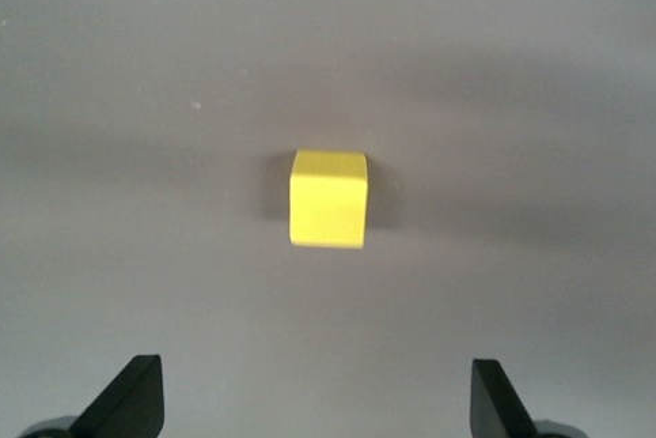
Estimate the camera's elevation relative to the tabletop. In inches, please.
It's 14.1 inches up.

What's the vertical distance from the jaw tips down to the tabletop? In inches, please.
The tips are 9.2 inches up.

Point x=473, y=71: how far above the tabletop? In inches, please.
Its height is 0.0 inches.

